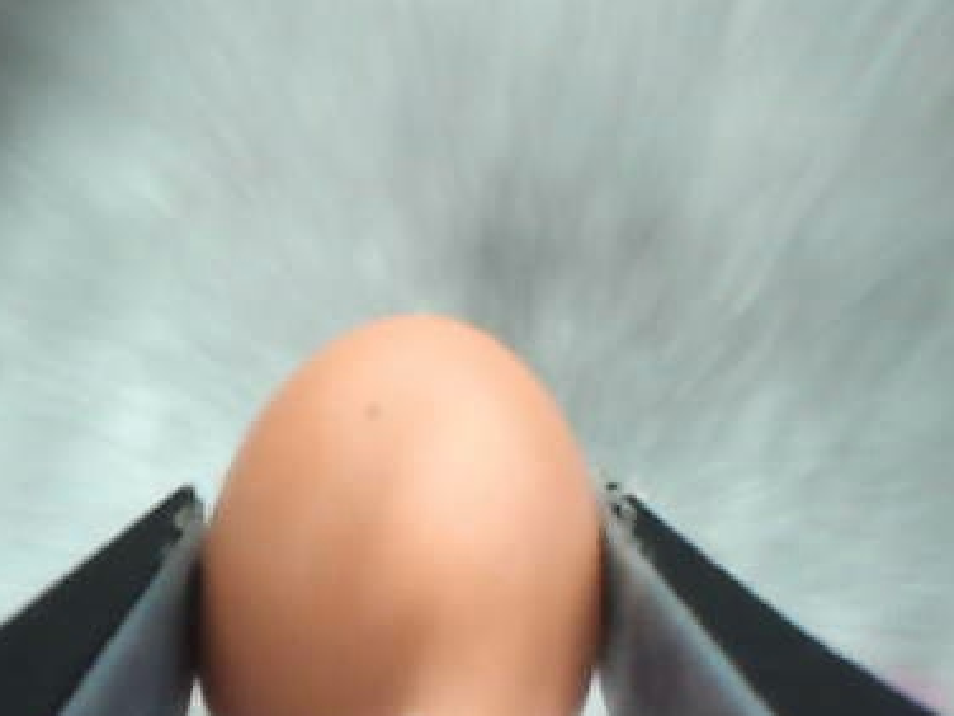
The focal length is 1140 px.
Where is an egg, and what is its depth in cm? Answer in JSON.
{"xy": [402, 628], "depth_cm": 10.2}
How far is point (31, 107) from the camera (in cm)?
19.0
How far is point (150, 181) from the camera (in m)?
0.189
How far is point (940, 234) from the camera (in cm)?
17.7
